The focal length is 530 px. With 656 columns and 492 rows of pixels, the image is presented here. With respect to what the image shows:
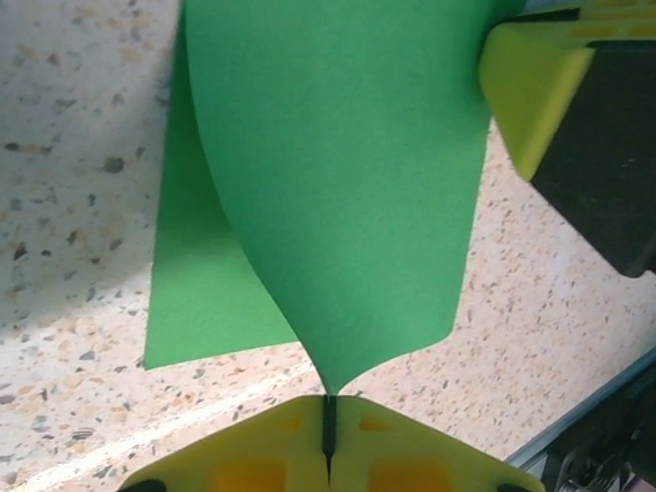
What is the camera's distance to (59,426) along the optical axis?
0.113 meters

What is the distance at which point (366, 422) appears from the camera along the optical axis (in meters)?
0.080

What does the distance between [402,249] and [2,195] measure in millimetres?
103

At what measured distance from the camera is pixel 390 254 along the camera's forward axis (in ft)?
0.501

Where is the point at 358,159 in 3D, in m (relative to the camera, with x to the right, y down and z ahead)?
(0.008, -0.022, 0.131)

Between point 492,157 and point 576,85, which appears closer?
point 576,85

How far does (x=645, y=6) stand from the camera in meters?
0.125

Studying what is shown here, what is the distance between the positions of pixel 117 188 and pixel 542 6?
132mm

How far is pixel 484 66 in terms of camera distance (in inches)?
5.54

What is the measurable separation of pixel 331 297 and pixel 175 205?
0.173 ft

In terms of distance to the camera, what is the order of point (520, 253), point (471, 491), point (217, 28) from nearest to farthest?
point (471, 491) → point (217, 28) → point (520, 253)

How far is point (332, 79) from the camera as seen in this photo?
0.388ft

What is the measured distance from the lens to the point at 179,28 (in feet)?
0.313

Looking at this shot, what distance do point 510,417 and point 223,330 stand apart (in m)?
0.181

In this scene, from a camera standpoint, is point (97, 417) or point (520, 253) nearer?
point (97, 417)

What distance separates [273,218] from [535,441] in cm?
24.1

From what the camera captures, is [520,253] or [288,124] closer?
[288,124]

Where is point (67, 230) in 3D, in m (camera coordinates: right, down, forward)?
(-0.049, -0.003, 0.098)

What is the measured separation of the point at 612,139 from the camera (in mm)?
111

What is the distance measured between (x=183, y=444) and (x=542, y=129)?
118 millimetres

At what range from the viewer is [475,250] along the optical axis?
7.16 inches

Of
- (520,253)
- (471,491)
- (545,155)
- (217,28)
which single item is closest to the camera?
(471,491)

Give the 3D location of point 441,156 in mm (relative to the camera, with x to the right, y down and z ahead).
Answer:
(32, -26, 149)
